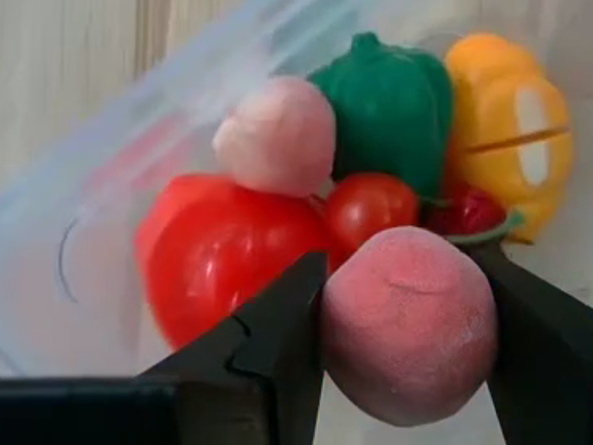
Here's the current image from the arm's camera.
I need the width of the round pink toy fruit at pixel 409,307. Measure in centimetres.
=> Approximately 3.1 centimeters.
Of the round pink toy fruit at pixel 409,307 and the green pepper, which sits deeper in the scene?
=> The green pepper.
